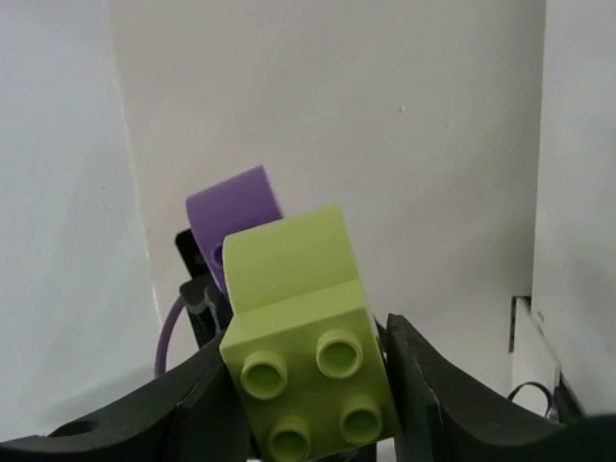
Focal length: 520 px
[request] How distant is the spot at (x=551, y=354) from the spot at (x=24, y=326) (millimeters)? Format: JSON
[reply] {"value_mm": 790}
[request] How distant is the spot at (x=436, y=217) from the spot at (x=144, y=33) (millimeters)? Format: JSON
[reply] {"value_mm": 465}
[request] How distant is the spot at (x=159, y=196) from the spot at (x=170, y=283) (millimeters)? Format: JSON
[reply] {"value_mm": 135}
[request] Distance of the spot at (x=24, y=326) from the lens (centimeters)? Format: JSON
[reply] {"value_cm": 85.1}
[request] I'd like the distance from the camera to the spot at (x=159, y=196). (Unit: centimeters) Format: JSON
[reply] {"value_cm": 76.4}
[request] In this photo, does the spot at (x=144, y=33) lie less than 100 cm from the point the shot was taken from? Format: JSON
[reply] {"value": true}
